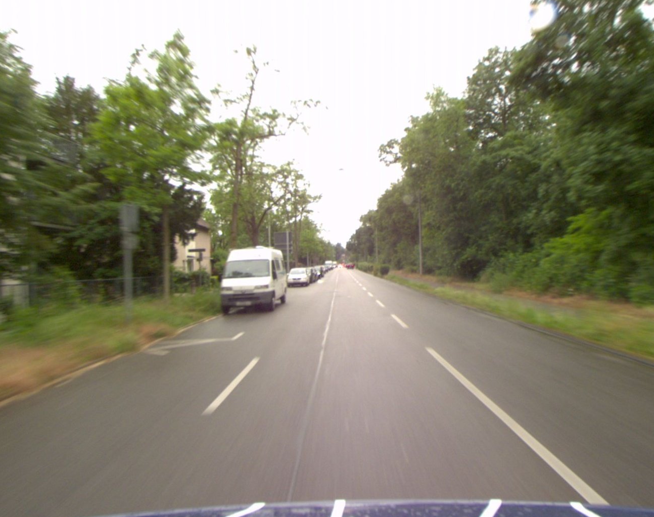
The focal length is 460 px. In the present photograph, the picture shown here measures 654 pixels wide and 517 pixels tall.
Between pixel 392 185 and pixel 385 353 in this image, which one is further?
pixel 392 185

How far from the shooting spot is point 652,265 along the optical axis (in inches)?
623

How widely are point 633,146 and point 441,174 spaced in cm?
2104

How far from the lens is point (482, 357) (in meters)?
8.19

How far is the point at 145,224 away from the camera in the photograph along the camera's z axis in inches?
872

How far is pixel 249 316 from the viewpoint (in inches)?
659

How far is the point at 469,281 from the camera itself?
38402mm

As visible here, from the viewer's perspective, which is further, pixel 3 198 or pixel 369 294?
pixel 369 294

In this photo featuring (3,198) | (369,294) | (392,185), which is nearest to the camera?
(3,198)

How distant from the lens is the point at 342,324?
1315cm

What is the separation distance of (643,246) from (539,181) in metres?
16.5

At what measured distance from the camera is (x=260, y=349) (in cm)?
967

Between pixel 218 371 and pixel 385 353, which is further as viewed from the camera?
pixel 385 353

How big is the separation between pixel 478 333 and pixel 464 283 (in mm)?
24683

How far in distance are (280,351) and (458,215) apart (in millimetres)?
30542

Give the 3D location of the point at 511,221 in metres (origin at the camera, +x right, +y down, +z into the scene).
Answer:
(15.07, -2.97, 36.87)

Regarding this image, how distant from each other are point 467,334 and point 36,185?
12056 mm

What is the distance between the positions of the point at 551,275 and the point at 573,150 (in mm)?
6163

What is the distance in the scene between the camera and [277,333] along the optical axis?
1184 centimetres

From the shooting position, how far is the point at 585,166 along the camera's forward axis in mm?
17740

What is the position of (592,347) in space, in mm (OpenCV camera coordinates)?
(5301, 1771, 8925)

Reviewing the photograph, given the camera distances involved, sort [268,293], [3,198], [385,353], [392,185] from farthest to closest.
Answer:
[392,185], [268,293], [3,198], [385,353]

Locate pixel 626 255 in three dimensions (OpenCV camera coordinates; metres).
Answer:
(12.21, -0.10, 18.26)
